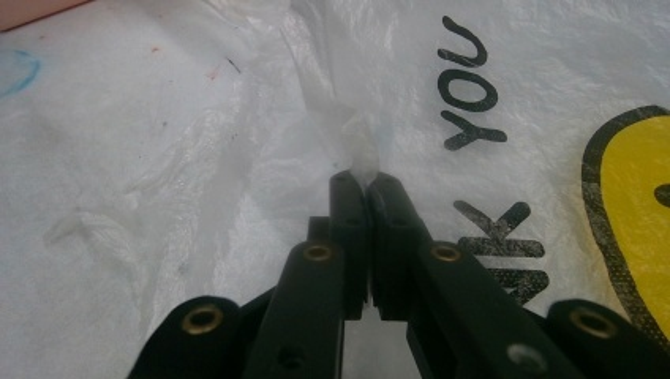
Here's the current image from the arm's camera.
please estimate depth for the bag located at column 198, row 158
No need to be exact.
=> 15 centimetres
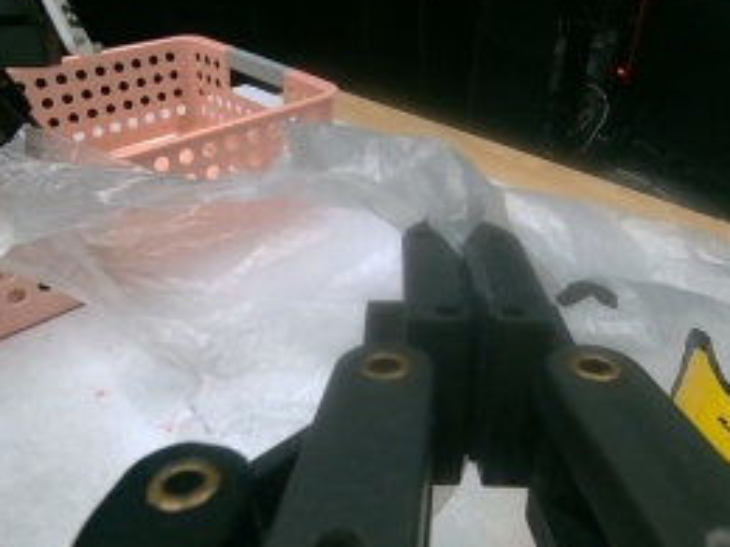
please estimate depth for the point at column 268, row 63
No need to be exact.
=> 46 centimetres
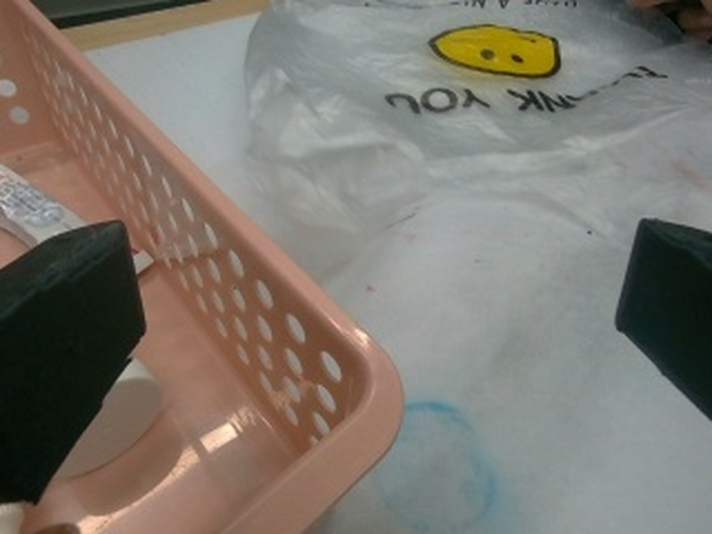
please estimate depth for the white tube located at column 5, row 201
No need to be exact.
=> 23 centimetres
